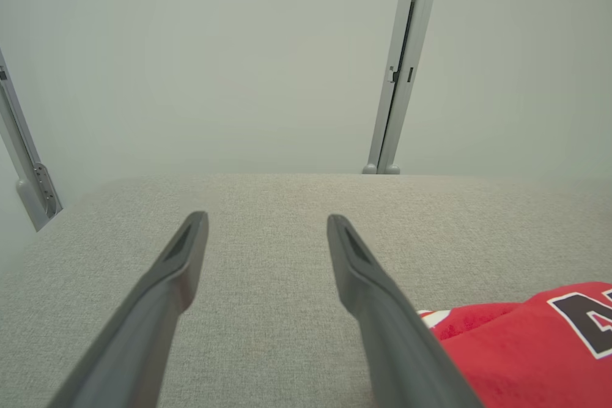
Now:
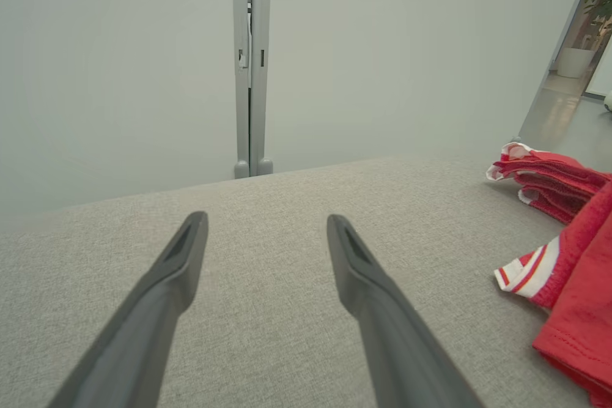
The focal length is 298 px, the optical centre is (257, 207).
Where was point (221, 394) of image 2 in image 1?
hidden
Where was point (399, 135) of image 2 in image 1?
[544, 162]
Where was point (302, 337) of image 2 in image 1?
[438, 276]
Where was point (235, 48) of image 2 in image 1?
[387, 64]
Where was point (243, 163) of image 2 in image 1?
[372, 166]
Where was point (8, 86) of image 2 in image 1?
[208, 84]
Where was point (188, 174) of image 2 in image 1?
[321, 169]
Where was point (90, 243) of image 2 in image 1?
[280, 196]
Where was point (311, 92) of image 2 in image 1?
[452, 108]
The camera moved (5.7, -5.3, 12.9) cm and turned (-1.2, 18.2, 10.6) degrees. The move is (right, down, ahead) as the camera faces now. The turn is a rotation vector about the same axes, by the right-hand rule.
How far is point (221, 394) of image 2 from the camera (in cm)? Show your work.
Same point in image 1: hidden, so can't triangulate
Estimated depth ≈ 17.4 cm
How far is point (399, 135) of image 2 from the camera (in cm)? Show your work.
Same point in image 1: (544, 162)
Lens distortion: too large to triangulate
Estimated depth ≈ 91.1 cm
